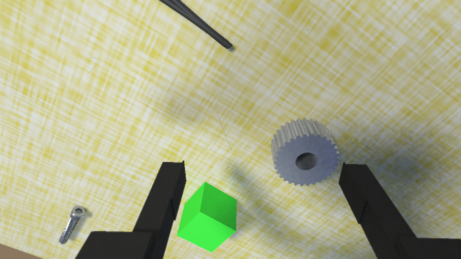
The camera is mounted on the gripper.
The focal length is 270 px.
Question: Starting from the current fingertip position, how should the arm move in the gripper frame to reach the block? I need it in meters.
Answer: left 0.028 m, then down 0.052 m, then forward 0.021 m

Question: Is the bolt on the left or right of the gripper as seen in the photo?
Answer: left

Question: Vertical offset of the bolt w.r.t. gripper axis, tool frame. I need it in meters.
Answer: down 0.075 m

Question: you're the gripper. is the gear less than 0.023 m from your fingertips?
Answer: no

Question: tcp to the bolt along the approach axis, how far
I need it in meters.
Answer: approximately 0.040 m

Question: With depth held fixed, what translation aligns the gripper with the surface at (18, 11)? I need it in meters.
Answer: left 0.121 m, then up 0.060 m

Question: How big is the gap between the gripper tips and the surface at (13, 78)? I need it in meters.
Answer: approximately 0.148 m

